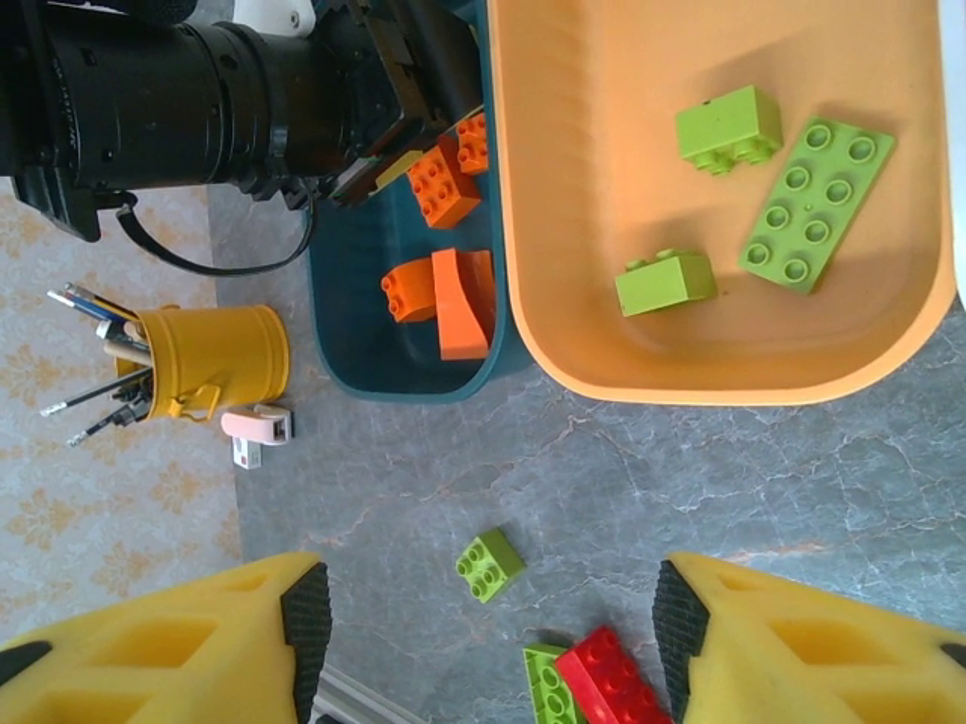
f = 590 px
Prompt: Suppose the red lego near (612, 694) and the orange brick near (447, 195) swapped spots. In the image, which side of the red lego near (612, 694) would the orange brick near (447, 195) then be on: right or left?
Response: right

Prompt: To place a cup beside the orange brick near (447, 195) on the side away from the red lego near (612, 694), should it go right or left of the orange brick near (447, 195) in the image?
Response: left

